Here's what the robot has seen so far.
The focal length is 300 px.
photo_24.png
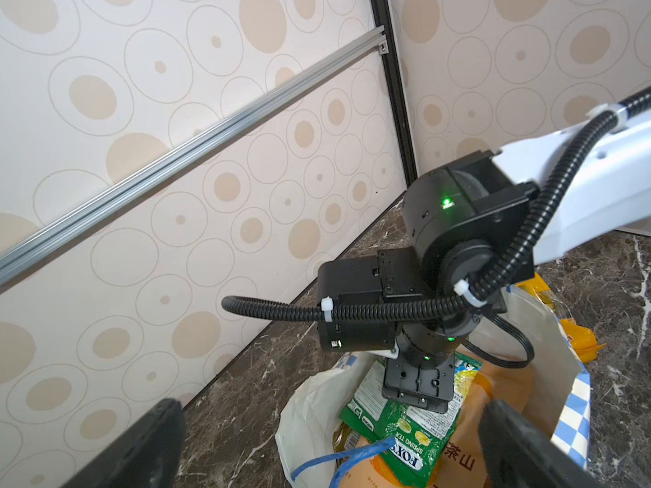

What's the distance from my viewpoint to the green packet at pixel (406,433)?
36 centimetres

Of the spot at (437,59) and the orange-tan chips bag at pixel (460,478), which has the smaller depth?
the orange-tan chips bag at pixel (460,478)

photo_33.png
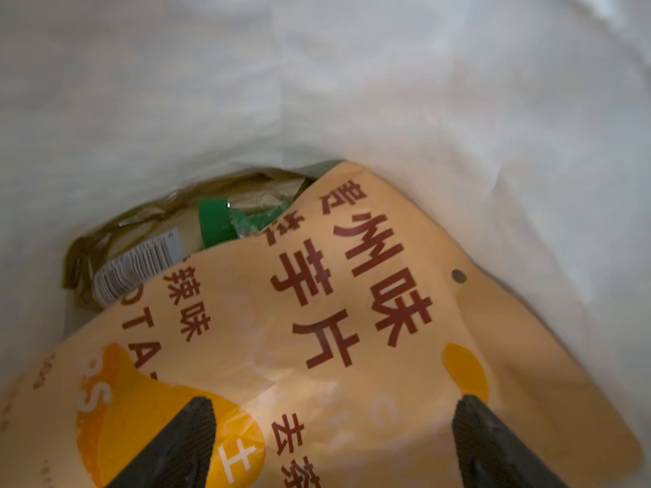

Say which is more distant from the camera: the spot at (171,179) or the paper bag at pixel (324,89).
the spot at (171,179)

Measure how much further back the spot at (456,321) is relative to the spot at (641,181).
6 centimetres

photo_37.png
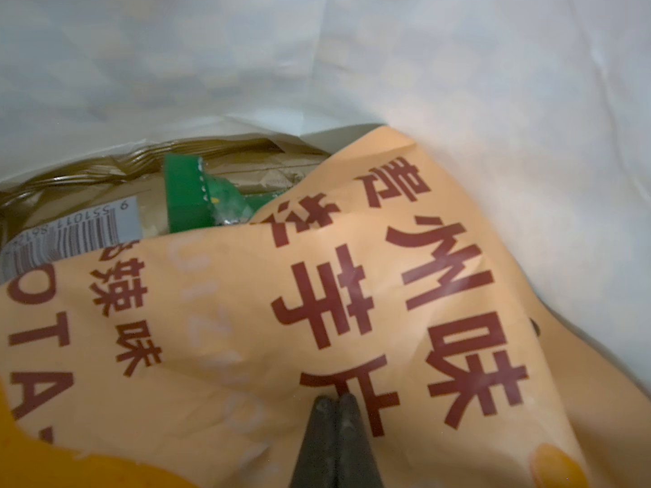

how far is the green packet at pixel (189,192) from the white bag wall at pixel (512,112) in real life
11 centimetres

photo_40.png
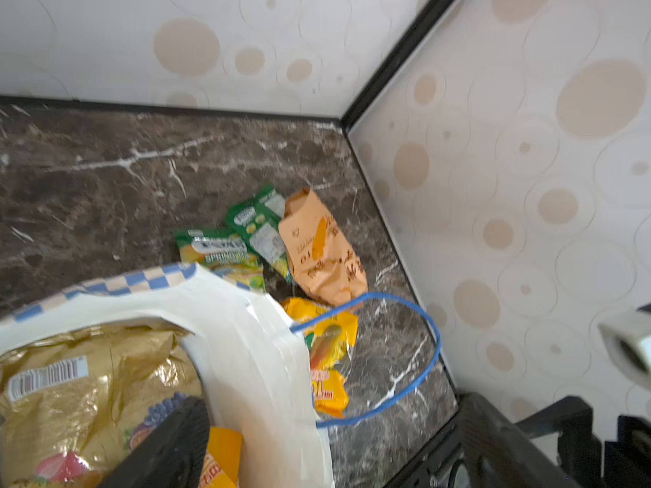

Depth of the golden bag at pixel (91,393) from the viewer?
31 centimetres

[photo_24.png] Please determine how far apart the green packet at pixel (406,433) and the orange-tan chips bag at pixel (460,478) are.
7 centimetres

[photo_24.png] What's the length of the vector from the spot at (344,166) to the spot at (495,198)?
70 centimetres

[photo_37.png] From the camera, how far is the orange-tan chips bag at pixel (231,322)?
9 centimetres

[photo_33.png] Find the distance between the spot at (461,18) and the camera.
7 centimetres

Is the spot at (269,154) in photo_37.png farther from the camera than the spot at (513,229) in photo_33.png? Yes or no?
yes

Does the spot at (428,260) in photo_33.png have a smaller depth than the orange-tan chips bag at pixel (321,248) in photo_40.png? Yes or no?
yes

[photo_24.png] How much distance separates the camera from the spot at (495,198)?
17 centimetres

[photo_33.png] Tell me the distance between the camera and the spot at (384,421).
13 centimetres

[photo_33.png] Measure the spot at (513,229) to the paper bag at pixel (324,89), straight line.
9 centimetres

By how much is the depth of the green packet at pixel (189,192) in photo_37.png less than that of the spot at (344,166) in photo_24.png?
73 centimetres

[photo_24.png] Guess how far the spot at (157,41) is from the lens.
51 centimetres

